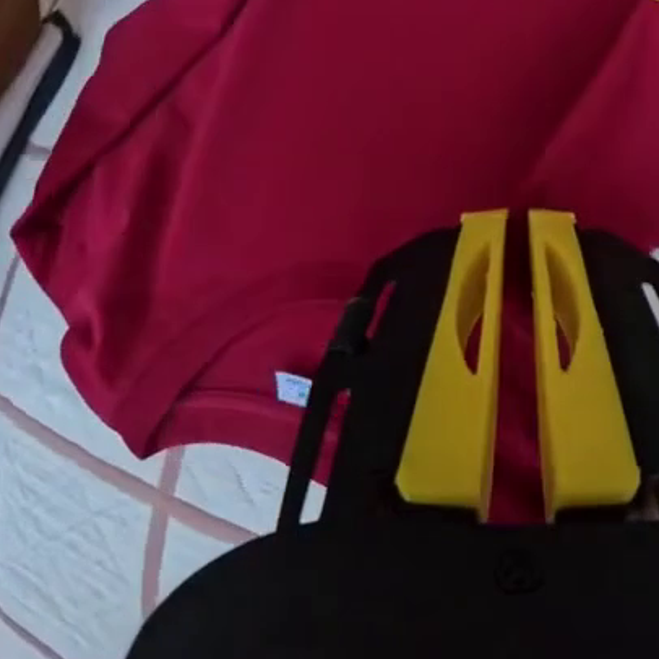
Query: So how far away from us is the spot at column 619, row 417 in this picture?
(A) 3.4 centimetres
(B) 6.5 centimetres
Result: (B)
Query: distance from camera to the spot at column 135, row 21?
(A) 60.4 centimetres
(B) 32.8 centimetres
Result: (B)
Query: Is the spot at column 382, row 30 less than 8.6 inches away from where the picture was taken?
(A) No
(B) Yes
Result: (A)
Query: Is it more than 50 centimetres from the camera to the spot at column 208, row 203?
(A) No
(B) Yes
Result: (A)
